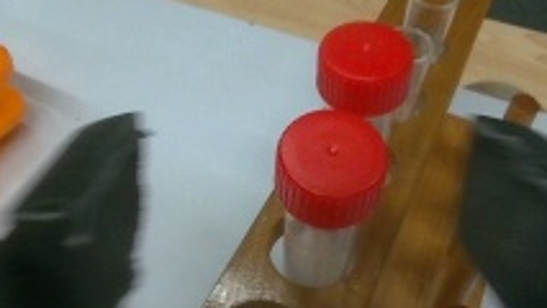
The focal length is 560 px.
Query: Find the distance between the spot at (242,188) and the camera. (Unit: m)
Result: 0.262 m
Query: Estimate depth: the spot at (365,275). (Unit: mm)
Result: 138 mm
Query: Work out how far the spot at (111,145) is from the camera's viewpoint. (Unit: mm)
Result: 88 mm
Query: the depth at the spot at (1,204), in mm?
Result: 256 mm
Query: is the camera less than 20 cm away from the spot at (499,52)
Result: no
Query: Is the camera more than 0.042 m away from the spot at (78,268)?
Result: yes
